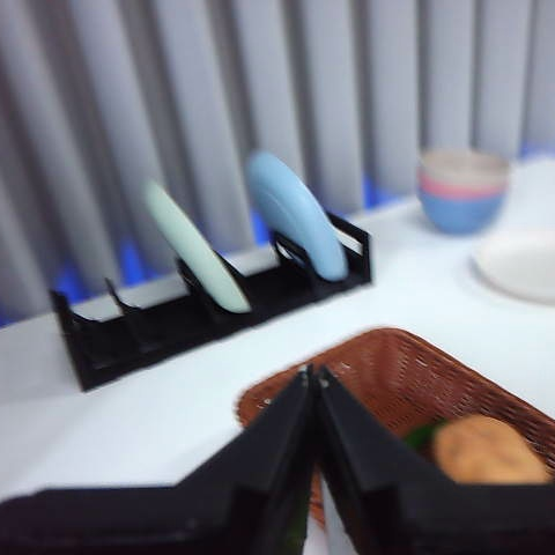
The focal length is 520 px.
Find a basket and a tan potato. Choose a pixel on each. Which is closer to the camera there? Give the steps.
Basket: pixel (406, 380), depth ≈ 51.4 cm
Tan potato: pixel (479, 450), depth ≈ 35.8 cm
Depths: 35.8 < 51.4
Answer: tan potato
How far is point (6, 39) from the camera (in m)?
0.62
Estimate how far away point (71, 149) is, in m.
0.70
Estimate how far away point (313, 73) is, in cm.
86.3
